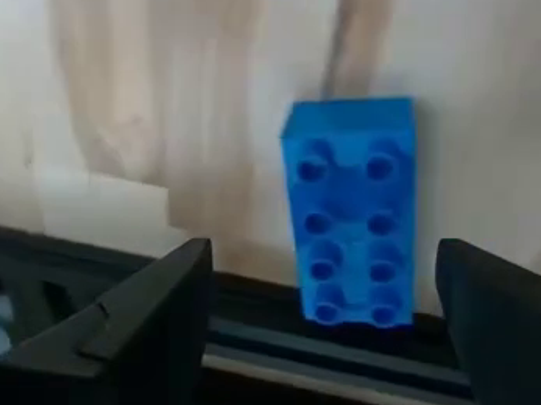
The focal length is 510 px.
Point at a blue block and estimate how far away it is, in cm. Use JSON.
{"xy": [350, 207], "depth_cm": 12.9}
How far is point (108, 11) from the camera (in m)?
0.136
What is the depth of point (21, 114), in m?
0.162
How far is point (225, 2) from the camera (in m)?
0.129
